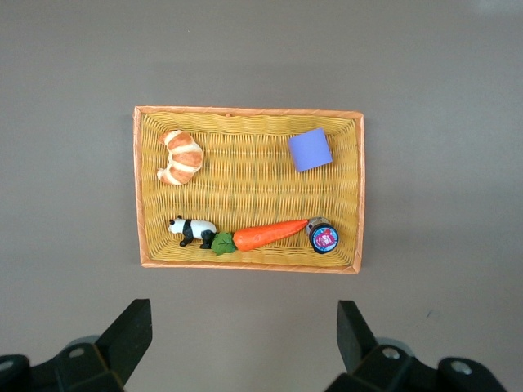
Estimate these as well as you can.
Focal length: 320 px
What is the longest measurement of the basket at (x=248, y=184)? Round it. Answer: 40 centimeters.
I need the width of the basket at (x=248, y=184). Round it. Answer: 28 centimeters.
How far is the basket at (x=248, y=184) from where the picture was taken? Round it. Answer: 61 centimeters.
